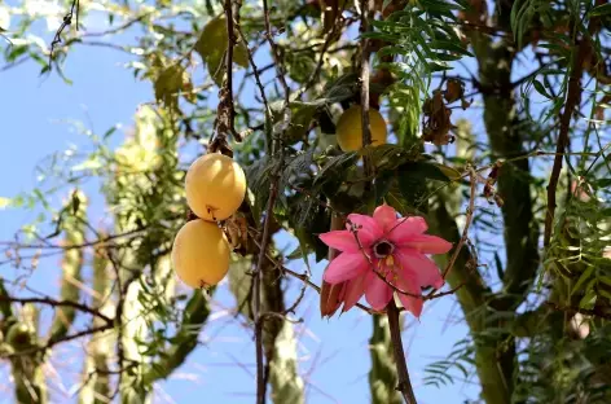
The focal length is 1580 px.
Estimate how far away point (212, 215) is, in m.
1.358
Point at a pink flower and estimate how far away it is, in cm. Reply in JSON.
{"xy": [385, 259], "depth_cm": 140.7}
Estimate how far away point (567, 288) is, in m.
1.701
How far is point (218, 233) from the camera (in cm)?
137.4
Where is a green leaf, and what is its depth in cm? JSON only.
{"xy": [218, 48], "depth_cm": 178.0}
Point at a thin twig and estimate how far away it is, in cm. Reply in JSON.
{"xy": [466, 223], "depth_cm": 136.2}
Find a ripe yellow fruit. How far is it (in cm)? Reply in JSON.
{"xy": [201, 254], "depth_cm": 135.9}
